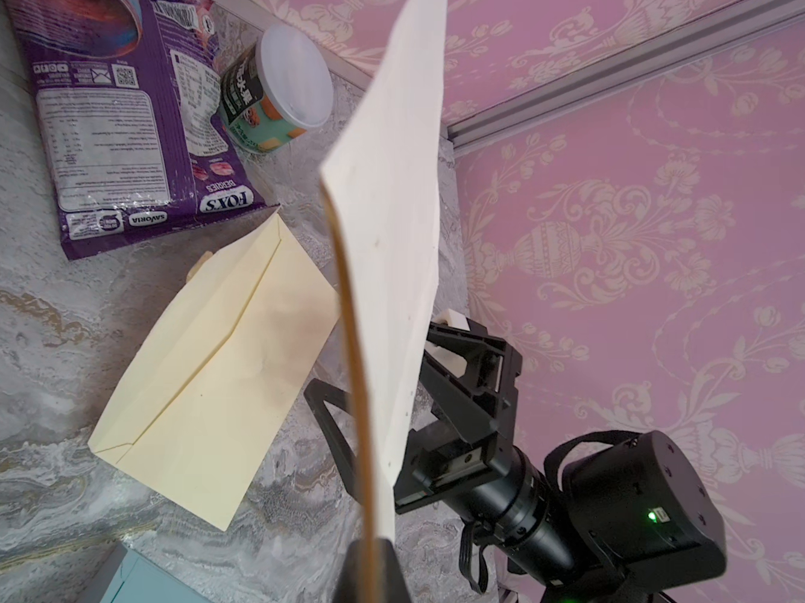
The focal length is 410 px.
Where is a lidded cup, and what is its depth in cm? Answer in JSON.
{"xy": [278, 93], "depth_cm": 28.8}
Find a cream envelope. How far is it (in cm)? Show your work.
Position in the image: (223, 372)
Opposite edges: (154, 490), (292, 233)
Size in pixels = √((292 - 154)² + (490 - 233)²) = 292 px
Physical size ≈ 22.0 cm
Depth = focal length × physical size / size in pixels = 410 × 22.0 / 292 = 30.9 cm
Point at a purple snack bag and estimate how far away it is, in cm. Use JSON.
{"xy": [136, 116], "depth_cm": 24.3}
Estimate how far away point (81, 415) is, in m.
0.242
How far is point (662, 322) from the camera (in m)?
0.541
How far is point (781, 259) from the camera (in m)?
0.467
